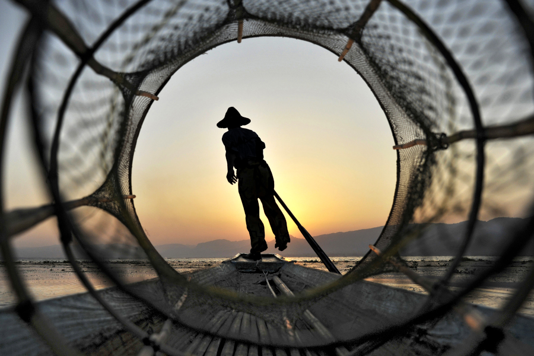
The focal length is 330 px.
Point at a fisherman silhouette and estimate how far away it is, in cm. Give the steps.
Position in the image: (253, 183)
Edge pixels: (231, 108), (280, 250)
Apparent size = √((280 − 231)² + (250 − 108)²) = 150 px
True size ≈ 166.6 cm
Depth = focal length × true size ÷ apparent size = 330 × 166.6 ÷ 150 = 366.5 cm
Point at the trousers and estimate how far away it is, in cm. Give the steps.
Position in the image: (264, 191)
Edge pixels: (251, 163), (266, 248)
Apparent size = √((266 − 251)² + (248 − 163)²) = 86 px
True size ≈ 96.6 cm
Depth = focal length × true size ÷ apparent size = 330 × 96.6 ÷ 86 = 370.7 cm
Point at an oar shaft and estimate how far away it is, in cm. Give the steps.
Position in the image: (310, 239)
Edge pixels: (274, 191), (339, 273)
Apparent size = √((339 − 274)² + (273 − 191)²) = 105 px
True size ≈ 126.2 cm
Depth = focal length × true size ÷ apparent size = 330 × 126.2 ÷ 105 = 396.6 cm
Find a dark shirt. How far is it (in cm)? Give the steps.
Position in the image: (243, 145)
Edge pixels: (224, 133), (263, 157)
Apparent size = √((263 − 224)² + (157 − 133)²) = 46 px
True size ≈ 50.3 cm
Depth = focal length × true size ÷ apparent size = 330 × 50.3 ÷ 46 = 360.8 cm
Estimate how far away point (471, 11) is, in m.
1.511
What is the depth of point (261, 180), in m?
3.697
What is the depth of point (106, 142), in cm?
178.3
